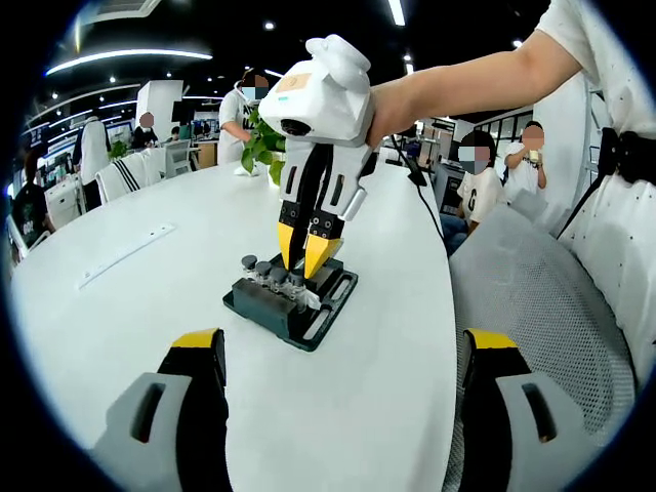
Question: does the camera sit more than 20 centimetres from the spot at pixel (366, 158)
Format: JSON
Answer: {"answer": false}

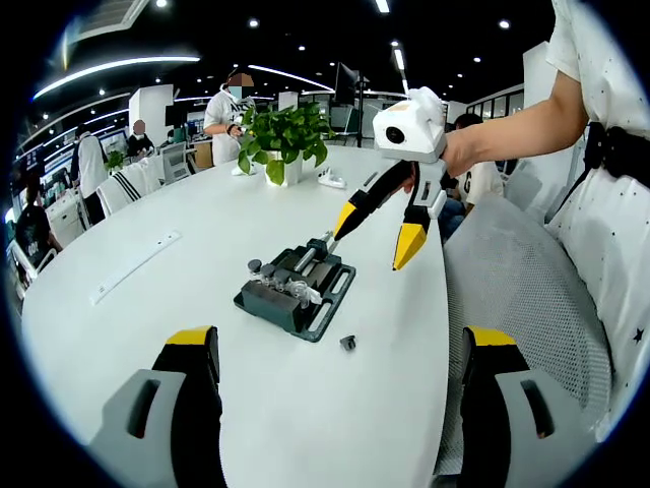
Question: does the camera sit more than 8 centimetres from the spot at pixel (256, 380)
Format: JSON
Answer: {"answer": true}

